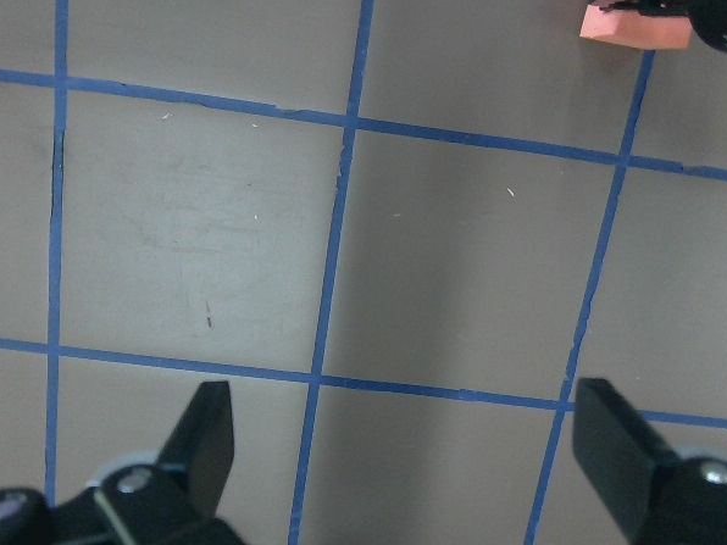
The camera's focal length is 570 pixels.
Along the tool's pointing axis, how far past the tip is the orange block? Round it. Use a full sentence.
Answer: Moving straight along its axis, the tool tip reaches the level of the orange block after 30 cm.
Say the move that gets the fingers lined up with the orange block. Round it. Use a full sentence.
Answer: The planar move that aligns the end effector with the orange block is 17 cm to the right and 15 cm up.
